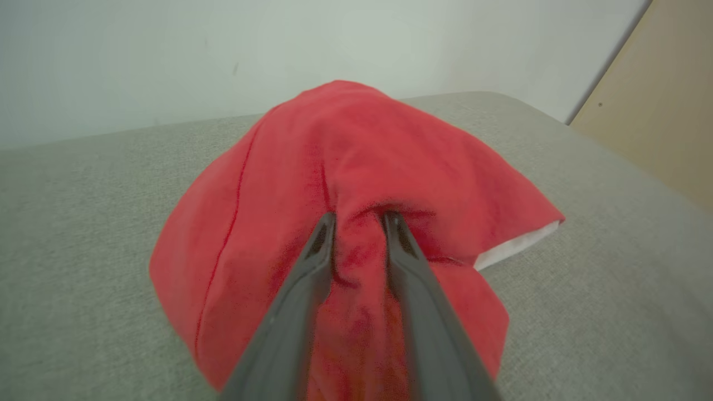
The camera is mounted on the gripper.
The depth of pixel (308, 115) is 4.8 inches.
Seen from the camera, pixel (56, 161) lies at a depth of 7.4 inches.
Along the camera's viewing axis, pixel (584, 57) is 32.7 inches out.
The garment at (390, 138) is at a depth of 4.7 inches.
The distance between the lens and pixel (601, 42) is 32.3 inches.
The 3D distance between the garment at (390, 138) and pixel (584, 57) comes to 43.3 inches.
